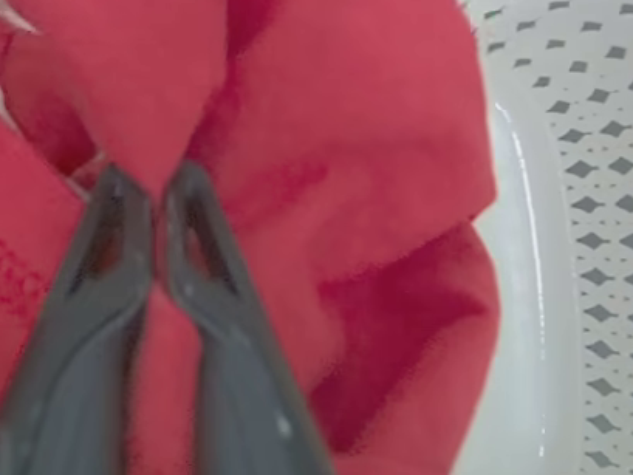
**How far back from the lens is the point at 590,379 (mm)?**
about 278 millimeters

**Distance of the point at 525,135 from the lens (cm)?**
about 28.7 centimeters

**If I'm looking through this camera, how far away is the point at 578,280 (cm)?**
about 27.9 centimeters

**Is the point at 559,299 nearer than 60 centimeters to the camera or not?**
yes

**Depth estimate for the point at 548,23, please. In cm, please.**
about 25.7 centimeters

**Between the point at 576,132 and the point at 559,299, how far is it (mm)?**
about 58 millimeters

